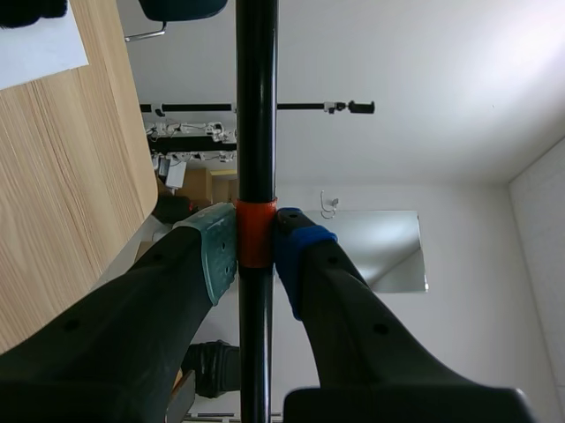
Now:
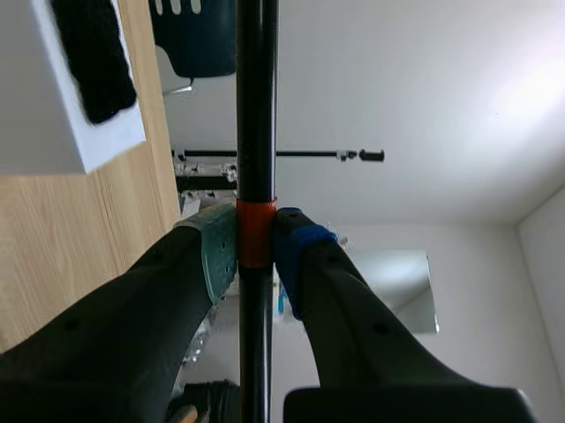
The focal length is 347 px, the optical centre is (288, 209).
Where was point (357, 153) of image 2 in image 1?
[345, 105]
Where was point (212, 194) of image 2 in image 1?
[198, 155]
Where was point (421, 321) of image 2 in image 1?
[410, 280]
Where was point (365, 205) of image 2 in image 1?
[355, 166]
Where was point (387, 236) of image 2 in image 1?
[378, 197]
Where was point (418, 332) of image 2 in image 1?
[408, 292]
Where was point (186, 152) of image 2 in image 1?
[164, 107]
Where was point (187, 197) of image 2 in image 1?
[172, 160]
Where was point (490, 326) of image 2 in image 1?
[478, 284]
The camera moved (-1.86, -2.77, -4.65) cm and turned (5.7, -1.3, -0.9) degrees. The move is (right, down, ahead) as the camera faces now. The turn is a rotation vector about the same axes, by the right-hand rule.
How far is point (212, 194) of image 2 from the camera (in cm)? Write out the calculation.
In image 1: (198, 155)
Lens distortion: small
Corrected for the turn = (198, 155) rotated by (-5.7, 1.3, 0.9) degrees = (208, 189)
Disparity in y = 189 - 194 = -5 px, too small to triangulate
Depth: about 210.0 cm
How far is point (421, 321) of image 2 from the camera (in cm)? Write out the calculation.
In image 1: (410, 280)
Lens distortion: small
Corrected for the turn = (410, 280) rotated by (-5.7, 1.3, 0.9) degrees = (421, 320)
Disparity in y = 320 - 321 = -1 px, too small to triangulate
Depth: about 235.8 cm
